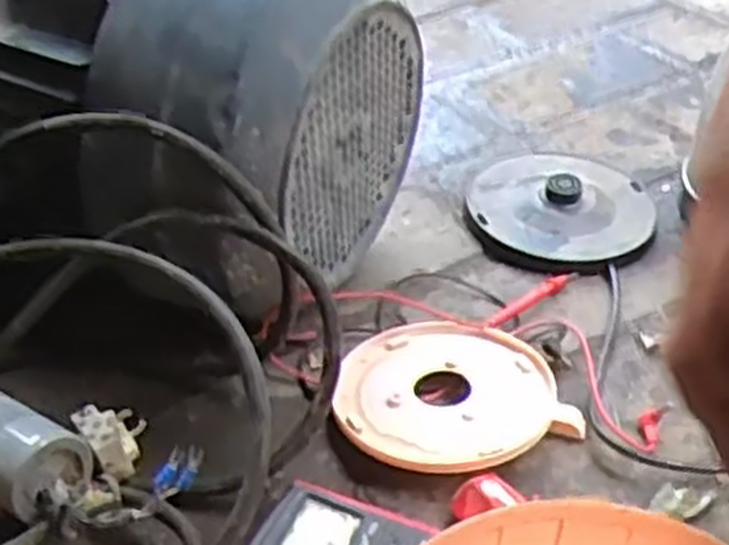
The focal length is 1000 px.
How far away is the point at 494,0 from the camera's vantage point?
1175mm

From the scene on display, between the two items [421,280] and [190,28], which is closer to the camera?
[190,28]

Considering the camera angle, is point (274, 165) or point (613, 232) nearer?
point (274, 165)

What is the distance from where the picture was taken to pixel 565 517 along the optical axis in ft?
1.064

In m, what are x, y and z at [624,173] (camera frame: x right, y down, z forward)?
(0.230, -0.088, 0.888)

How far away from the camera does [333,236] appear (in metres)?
0.679

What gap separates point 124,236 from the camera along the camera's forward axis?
590mm

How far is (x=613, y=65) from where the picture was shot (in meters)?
1.087

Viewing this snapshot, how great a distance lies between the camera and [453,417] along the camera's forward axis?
621 mm

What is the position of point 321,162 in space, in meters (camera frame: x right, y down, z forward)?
(-0.027, -0.069, 0.633)

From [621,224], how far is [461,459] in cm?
30.4

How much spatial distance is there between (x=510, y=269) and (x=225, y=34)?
31.6 centimetres

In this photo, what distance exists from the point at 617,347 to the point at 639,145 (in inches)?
11.99

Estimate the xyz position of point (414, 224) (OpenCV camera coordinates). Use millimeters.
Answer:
(42, -40, 842)

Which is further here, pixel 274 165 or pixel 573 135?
pixel 573 135

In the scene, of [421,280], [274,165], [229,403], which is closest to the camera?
[274,165]

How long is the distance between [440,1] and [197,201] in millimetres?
742

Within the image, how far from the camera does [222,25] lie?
56.8cm

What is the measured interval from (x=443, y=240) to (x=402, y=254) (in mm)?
43

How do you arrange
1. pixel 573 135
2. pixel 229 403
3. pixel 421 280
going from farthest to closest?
pixel 573 135
pixel 421 280
pixel 229 403

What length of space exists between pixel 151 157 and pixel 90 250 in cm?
6.2

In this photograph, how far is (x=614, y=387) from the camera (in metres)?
0.668

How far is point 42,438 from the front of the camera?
52.1cm
